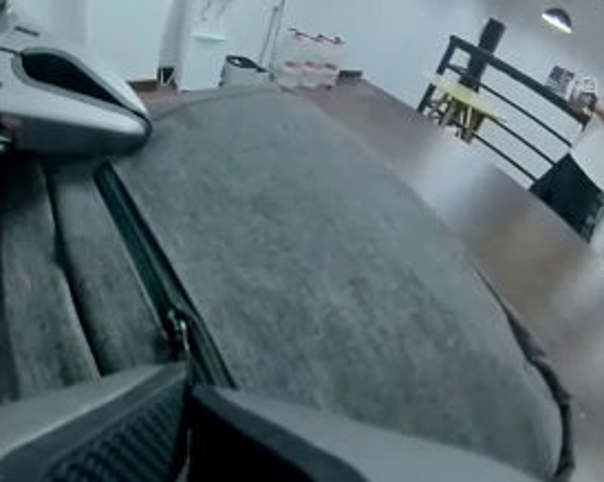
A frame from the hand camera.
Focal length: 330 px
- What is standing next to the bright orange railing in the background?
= The railing is black, not bright orange, and a round-topped table stands next to it.
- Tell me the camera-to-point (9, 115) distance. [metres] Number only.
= 0.124
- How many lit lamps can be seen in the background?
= One lamp
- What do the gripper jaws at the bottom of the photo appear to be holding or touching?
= They appear to be holding the pull of a zipper.
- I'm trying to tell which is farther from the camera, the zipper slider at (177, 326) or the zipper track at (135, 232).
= zipper track
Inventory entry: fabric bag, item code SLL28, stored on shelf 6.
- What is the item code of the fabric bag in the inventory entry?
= The item code of the fabric bag is SLL28.
